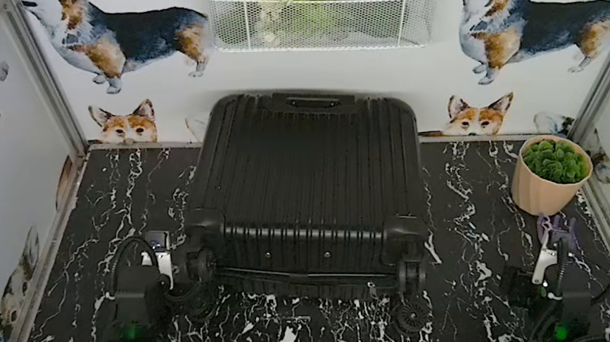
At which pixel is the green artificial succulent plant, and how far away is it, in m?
(556, 161), 1.047 m
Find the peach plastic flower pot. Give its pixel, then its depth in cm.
(537, 196), 103.9 cm
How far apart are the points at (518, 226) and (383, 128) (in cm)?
37.4
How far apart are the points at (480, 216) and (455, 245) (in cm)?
10.0
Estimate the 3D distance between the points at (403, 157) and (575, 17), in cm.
48.2
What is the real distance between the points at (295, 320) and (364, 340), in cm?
12.7
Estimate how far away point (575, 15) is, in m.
1.045
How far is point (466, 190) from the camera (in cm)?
114.6
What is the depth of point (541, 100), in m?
1.220
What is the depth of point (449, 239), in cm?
106.8
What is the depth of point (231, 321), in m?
0.954
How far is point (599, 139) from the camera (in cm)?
122.0
